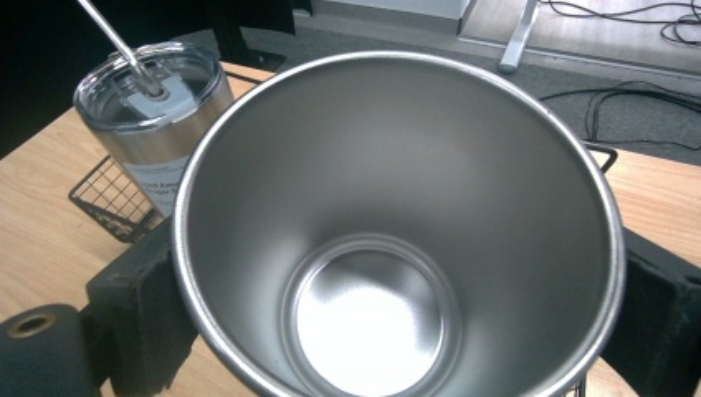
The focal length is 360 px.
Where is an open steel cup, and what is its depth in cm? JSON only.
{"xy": [397, 224], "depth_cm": 11.2}
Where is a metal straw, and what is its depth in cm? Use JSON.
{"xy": [118, 43], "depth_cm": 20.8}
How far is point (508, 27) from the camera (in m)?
1.599
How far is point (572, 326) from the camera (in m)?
0.065
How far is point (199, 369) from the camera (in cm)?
27.3
